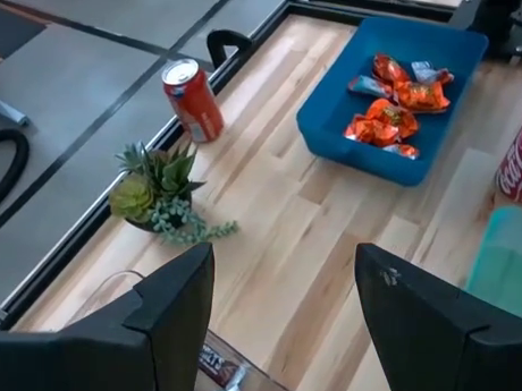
What forward distance along the approach axis separates the fingertips from the small green plant at pixel [151, 196]? In inches, please.
13.7 in
Lateral shift needed to align the end effector with the small green plant at pixel [151, 196]? In inches, please.
5.7 in to the left
